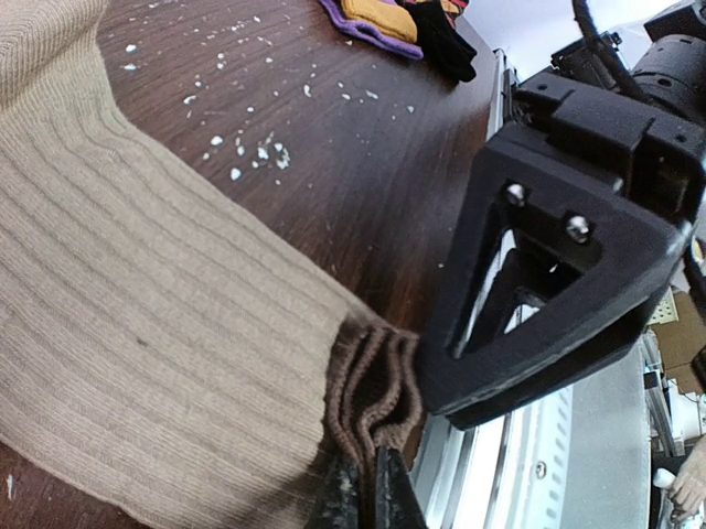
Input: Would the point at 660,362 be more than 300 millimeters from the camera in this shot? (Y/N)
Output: Y
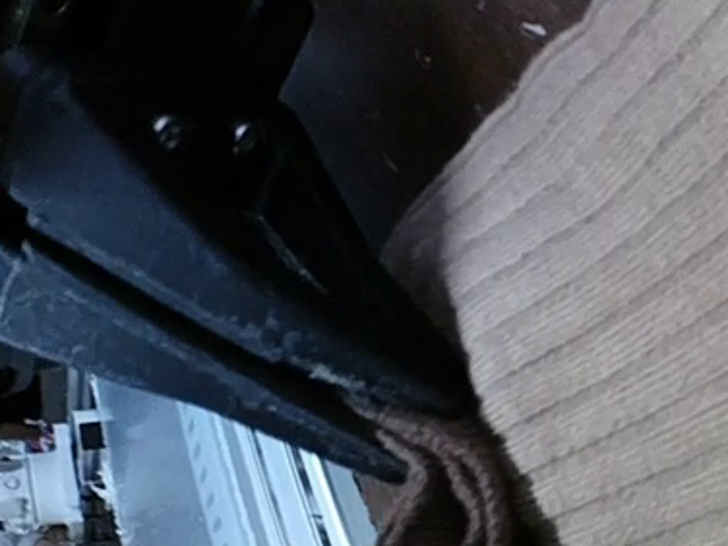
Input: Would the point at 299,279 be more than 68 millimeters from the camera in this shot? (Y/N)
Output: Y
